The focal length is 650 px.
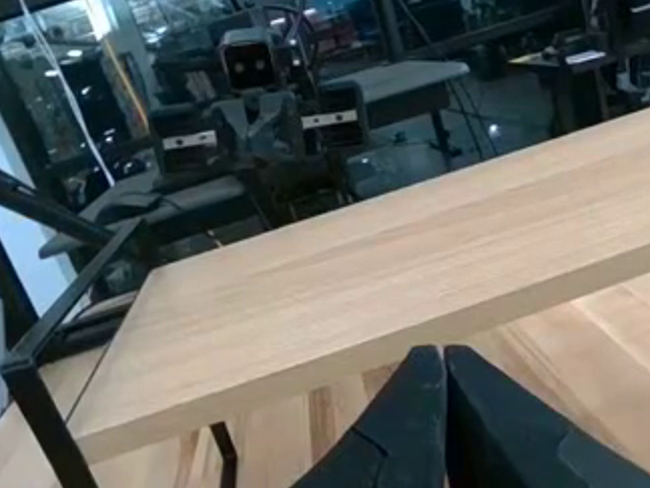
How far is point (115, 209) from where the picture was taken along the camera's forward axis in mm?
1148

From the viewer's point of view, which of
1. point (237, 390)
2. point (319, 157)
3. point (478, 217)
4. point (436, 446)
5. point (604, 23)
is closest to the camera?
point (436, 446)

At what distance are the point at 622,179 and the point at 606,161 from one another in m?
0.034

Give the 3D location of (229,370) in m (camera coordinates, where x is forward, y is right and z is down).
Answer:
(0.243, -0.034, 0.046)

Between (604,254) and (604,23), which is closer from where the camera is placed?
(604,254)

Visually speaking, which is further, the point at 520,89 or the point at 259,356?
the point at 520,89

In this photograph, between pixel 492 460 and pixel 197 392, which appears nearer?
pixel 492 460

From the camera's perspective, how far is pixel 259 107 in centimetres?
59.0

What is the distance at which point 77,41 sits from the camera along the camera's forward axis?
3.498 metres

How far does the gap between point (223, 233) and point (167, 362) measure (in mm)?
925

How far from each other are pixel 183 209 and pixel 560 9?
2979 mm

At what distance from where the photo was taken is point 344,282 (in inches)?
11.59

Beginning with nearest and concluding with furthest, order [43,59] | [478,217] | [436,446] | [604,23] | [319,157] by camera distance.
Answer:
[436,446], [478,217], [319,157], [604,23], [43,59]

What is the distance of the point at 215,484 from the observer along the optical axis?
1.408 ft

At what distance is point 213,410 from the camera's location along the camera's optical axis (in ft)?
0.753

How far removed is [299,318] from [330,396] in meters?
0.244

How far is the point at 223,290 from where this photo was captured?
1.109 feet

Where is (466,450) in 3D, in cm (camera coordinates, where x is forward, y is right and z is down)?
(8.1, 1.8, 2.6)

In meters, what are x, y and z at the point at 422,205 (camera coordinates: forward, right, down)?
(0.371, 0.056, -0.022)

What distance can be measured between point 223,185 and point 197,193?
4.9 cm

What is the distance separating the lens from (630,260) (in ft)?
0.758

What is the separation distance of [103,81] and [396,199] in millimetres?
3472

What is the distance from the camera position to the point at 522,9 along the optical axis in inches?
134.55
